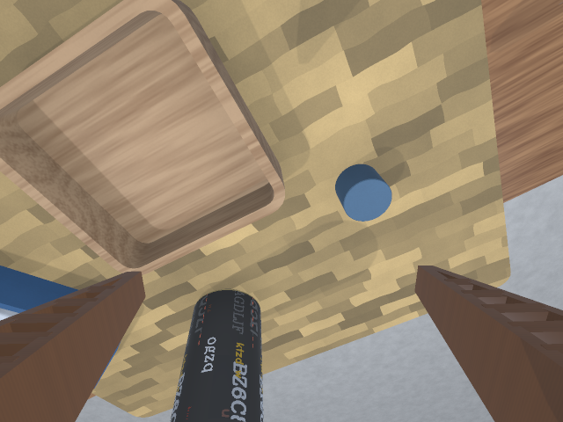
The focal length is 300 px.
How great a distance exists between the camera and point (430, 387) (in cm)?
218.9

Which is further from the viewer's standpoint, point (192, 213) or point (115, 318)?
point (192, 213)

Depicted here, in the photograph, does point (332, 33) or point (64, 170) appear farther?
point (64, 170)

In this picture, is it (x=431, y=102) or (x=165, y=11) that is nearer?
(x=165, y=11)

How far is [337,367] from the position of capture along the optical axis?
195.0 centimetres

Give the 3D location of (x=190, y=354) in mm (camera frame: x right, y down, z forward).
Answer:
(-57, 91, 186)

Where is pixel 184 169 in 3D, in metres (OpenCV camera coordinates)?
(-0.056, -0.024, 0.171)

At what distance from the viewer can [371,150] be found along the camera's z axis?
0.178 m

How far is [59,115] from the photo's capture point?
150 mm

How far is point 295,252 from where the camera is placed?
0.215 metres

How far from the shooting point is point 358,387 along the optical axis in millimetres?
2105

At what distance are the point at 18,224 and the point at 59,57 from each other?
0.124m

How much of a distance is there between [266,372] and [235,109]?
26.3 centimetres

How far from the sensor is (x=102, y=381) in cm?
28.1

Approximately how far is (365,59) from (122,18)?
0.362ft

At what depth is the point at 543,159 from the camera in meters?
0.191

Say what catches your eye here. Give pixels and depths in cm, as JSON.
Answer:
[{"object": "cylinder", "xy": [362, 192], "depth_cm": 16.7}, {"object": "can", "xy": [222, 361], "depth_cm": 17.5}, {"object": "tray", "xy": [138, 138], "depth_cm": 16.0}]

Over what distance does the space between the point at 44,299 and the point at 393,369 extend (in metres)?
2.284
